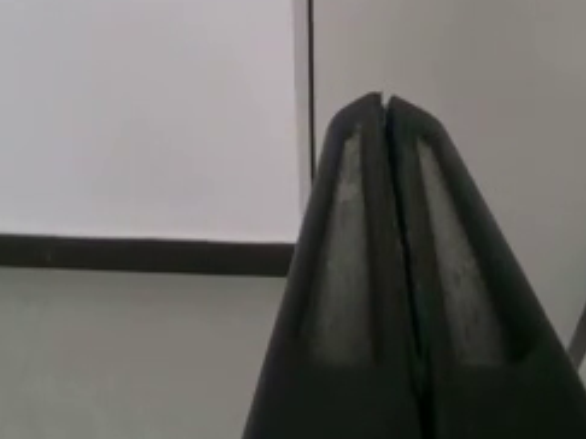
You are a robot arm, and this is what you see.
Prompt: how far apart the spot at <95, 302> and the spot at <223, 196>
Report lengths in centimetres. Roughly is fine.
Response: 26

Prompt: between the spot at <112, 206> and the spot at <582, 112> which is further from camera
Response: spot at <112, 206>

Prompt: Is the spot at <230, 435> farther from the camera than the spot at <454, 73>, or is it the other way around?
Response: spot at <230, 435>

